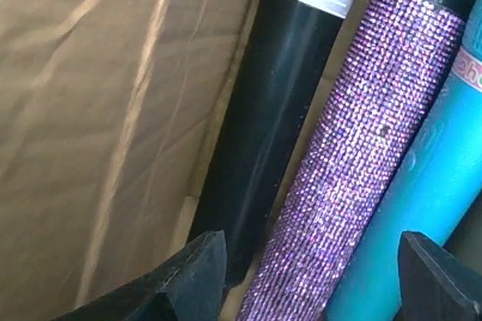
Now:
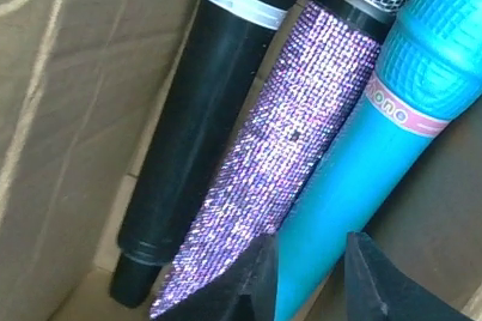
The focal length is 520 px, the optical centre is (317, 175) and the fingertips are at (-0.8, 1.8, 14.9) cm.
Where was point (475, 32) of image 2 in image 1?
out of view
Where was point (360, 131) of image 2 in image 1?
[452, 113]
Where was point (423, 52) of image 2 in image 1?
out of view
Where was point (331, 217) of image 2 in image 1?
[426, 211]
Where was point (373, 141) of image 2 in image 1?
[469, 123]
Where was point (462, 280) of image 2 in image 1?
out of view
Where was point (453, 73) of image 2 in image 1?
out of view
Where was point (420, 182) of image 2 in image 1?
out of view
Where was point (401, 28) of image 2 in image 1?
out of view
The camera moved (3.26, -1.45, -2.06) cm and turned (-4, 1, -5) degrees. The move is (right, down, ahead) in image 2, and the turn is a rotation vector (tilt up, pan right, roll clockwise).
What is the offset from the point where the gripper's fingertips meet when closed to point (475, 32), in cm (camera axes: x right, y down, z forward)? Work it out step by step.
Same point in image 1: out of view, so can't triangulate
Estimated depth ≈ 18.5 cm
Right of the camera = (x - centre x) × depth / focal length = (475 - 317) × 18.5 / 520 = 5.6 cm
Down from the camera = (y - centre y) × depth / focal length = (32 - 175) × 18.5 / 520 = -5.1 cm
From the fingertips = (right, down, depth) - fingertips = (5.6, -5.1, 18.5) - (-0.8, 1.8, 14.9) = (6.4, -6.9, 3.6) cm
Between the fingers? no
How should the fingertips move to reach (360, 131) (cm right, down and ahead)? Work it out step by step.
Same point in image 1: (452, 113)
Lens distortion: small
With the camera's turn undone = (452, 113) rotated by (4, -1, 5) degrees = (450, 88)
Parallax in x = 450 - 360 = 90 px
Pixels from centre = 450 - 317 = 133 px
Depth = (focal length × move right - pixels from centre × move ahead) / parallax = (520 × 3.26 - 133 × (-2.06)) / 90 = (1695.2 - (-273.98)) / 90 = 1969.18 / 90 = 21.9 cm
Right of the camera = (x - centre x) × depth / focal length = (360 - 317) × 21.9 / 520 = 1.8 cm
Down from the camera = (y - centre y) × depth / focal length = (131 - 175) × 21.9 / 520 = -1.9 cm
From the fingertips = (right, down, depth) - fingertips = (1.8, -1.9, 21.9) - (-0.8, 1.8, 14.9) = (2.6, -3.7, 7.0) cm
Between the fingers? no
